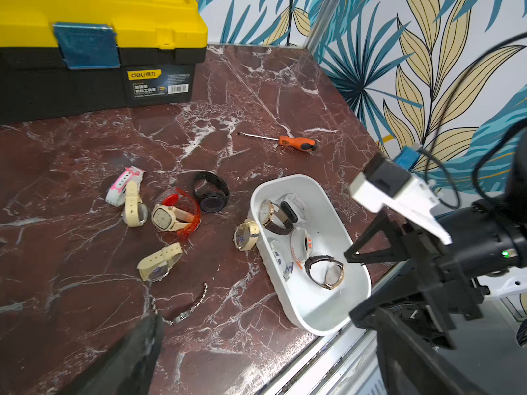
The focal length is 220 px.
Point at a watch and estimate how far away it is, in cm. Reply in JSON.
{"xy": [269, 209], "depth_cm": 40.6}
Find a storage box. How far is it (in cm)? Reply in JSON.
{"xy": [45, 59], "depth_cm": 29.1}
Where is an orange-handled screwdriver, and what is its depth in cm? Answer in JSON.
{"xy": [305, 144], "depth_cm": 54.3}
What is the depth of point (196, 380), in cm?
29.4
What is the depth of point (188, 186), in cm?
41.1
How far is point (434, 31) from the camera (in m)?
0.555
